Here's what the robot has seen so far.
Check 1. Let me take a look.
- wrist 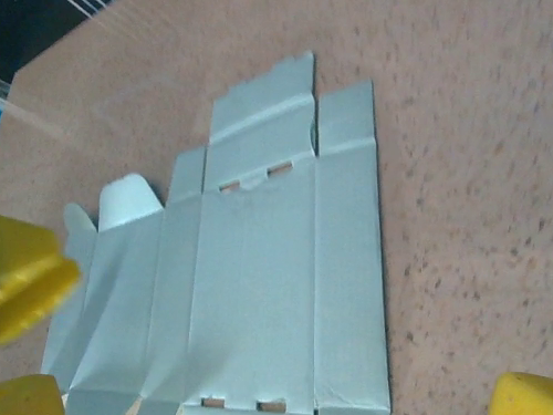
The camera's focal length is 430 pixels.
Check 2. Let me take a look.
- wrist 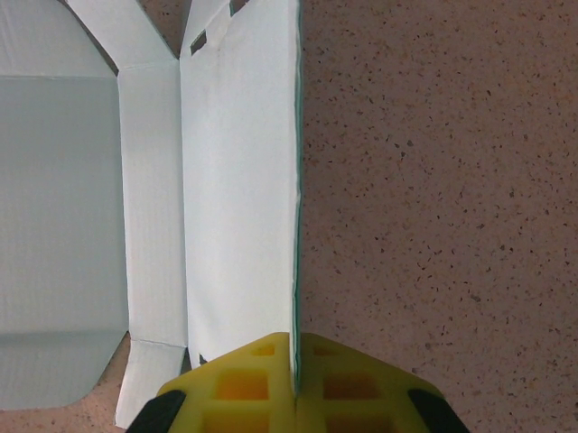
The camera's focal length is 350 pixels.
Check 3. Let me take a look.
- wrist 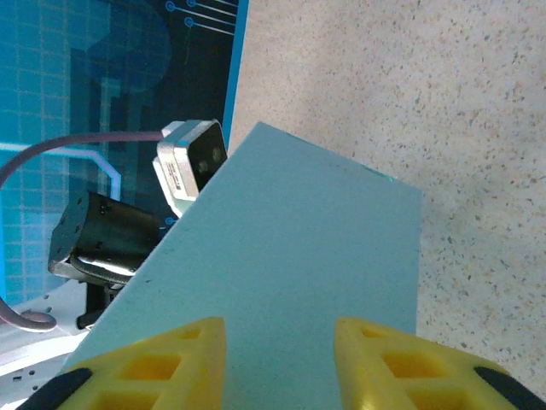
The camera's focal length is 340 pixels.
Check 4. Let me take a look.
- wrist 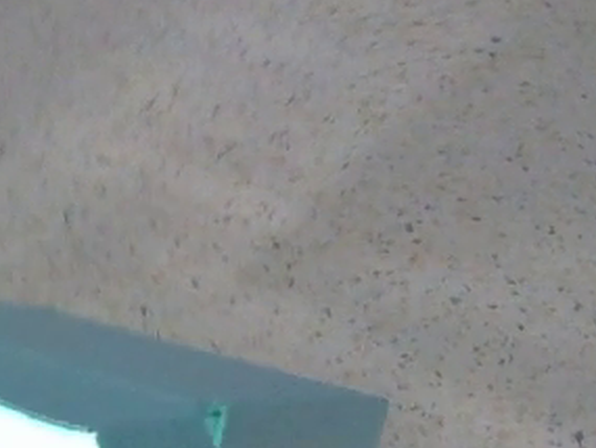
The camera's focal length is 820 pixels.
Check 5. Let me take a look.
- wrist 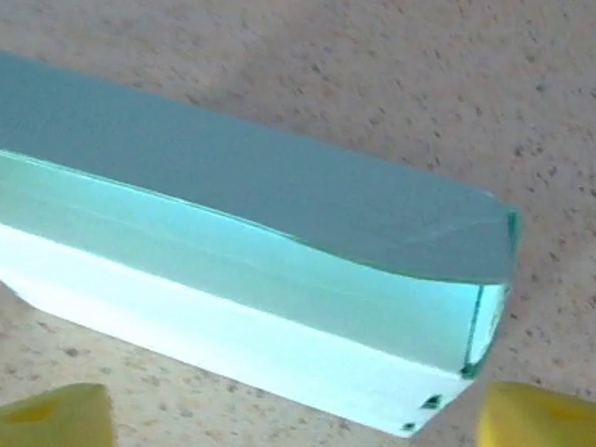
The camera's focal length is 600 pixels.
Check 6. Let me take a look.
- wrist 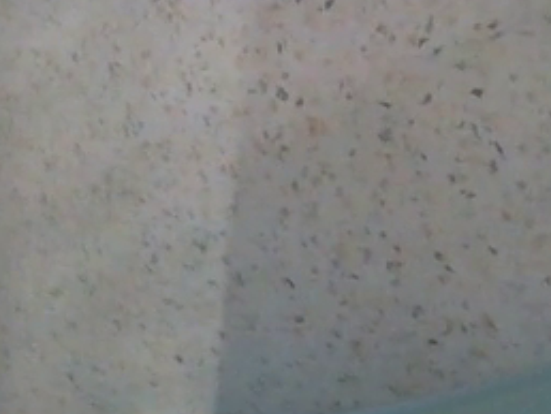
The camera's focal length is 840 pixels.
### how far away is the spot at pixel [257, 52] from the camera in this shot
about 9.5 inches

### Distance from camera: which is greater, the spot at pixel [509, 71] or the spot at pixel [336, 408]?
the spot at pixel [336, 408]

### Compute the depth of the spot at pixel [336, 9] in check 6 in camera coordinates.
about 8.5 inches

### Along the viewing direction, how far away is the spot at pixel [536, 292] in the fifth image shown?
about 9.1 inches

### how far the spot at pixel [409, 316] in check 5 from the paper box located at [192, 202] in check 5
about 2.0 inches

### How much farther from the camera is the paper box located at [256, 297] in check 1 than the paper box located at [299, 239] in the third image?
4.6 inches

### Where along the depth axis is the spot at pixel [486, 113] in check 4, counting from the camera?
about 15.3 inches

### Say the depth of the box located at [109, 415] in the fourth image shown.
about 6.3 inches

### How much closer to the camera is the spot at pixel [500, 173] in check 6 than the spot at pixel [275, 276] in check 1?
3.2 inches

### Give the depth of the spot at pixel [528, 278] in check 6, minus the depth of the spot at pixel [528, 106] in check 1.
-1.2 inches

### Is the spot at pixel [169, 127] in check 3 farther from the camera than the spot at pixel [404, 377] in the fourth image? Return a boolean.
false

